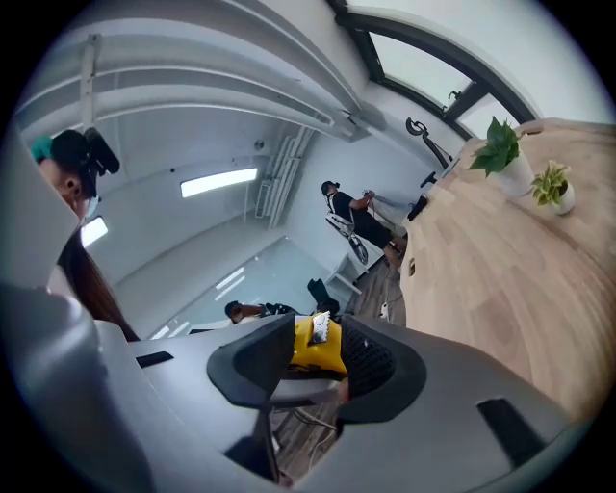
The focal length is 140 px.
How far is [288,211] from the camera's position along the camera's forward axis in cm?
386.8

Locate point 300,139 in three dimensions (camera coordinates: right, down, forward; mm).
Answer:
(-259, -2013, 2393)

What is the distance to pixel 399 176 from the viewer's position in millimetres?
2227

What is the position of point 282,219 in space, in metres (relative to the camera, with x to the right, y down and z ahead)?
(-0.919, -0.758, 4.096)

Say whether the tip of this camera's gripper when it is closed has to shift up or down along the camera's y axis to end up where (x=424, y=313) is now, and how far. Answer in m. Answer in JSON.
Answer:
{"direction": "down", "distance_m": 0.124}

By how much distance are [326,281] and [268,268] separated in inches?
55.59

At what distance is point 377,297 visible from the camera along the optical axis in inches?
89.91

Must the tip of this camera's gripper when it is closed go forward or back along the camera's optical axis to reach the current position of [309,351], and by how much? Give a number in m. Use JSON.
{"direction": "back", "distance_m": 0.018}

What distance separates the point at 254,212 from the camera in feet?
12.391

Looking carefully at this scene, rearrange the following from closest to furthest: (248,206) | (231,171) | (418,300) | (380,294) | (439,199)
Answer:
(418,300) < (439,199) < (231,171) < (380,294) < (248,206)

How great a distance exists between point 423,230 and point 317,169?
2.847 metres

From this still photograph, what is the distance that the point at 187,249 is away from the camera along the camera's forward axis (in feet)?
8.140

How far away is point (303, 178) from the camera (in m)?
3.200

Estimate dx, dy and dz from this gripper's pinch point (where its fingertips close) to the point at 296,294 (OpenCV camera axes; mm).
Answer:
(-382, 1036, 3027)

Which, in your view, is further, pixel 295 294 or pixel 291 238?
pixel 291 238

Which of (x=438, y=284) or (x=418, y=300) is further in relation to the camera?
(x=418, y=300)

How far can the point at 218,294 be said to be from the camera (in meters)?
2.423

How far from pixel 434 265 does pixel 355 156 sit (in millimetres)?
2724

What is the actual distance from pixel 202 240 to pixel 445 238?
379.5 cm

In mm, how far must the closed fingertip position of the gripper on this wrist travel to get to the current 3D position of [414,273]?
535

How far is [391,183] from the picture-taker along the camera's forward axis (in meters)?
2.360

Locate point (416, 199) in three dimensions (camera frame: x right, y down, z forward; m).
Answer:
(1.837, -0.823, 2.253)

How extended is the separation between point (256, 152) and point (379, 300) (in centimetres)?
346.1

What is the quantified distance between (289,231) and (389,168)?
299.3cm

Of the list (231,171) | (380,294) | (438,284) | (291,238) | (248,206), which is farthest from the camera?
(291,238)

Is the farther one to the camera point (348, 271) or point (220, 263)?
point (348, 271)

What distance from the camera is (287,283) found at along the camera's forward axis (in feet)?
10.551
